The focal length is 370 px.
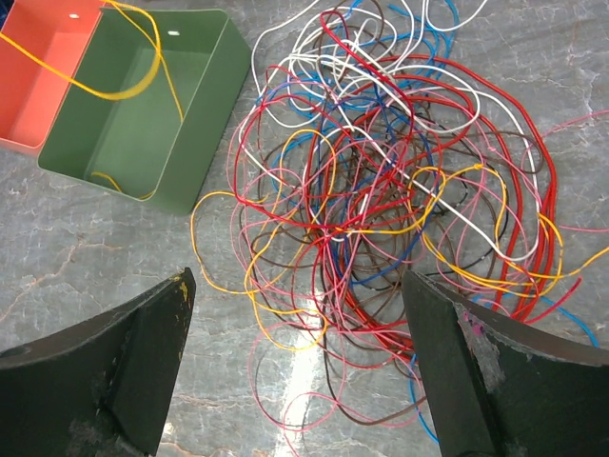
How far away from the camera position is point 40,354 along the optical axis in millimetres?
72

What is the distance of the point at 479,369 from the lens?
0.087 m

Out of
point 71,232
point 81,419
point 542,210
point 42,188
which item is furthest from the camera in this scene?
point 42,188

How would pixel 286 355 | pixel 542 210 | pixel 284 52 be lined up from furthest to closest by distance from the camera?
pixel 284 52 > pixel 286 355 > pixel 542 210

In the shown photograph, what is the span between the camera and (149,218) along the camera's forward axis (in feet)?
1.333

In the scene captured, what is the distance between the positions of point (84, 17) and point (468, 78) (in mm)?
489

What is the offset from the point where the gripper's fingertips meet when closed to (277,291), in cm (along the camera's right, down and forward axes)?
(-2.1, 3.5, 18.5)

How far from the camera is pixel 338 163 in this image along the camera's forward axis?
0.338 metres

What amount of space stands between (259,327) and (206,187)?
157mm

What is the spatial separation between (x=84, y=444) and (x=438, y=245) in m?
0.270

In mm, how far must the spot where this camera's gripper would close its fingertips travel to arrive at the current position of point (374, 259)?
172

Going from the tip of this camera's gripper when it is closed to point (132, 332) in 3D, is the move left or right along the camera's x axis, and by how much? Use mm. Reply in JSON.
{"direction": "left", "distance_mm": 42}

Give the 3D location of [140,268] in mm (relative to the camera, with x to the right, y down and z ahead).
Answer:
(-173, 42, 395)

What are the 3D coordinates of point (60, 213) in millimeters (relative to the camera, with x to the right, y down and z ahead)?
(-302, -20, 459)

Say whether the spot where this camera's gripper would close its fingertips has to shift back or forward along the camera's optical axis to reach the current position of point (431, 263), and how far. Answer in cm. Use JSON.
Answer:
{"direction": "forward", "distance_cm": 14.5}

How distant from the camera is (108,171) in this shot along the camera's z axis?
44.5 centimetres

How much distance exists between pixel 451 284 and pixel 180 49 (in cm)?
40.2

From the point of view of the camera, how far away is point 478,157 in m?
0.292

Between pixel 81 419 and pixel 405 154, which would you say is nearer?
pixel 81 419

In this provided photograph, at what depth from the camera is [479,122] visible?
30.8 cm

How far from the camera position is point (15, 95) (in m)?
0.525

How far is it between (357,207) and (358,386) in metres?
0.146

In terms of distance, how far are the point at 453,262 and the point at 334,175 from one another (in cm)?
12.0

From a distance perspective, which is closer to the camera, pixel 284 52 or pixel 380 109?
pixel 380 109

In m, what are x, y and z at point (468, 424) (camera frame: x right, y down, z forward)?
(0.042, 0.049, 0.093)

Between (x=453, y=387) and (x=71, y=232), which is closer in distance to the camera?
(x=453, y=387)

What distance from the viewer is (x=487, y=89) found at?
1.027ft
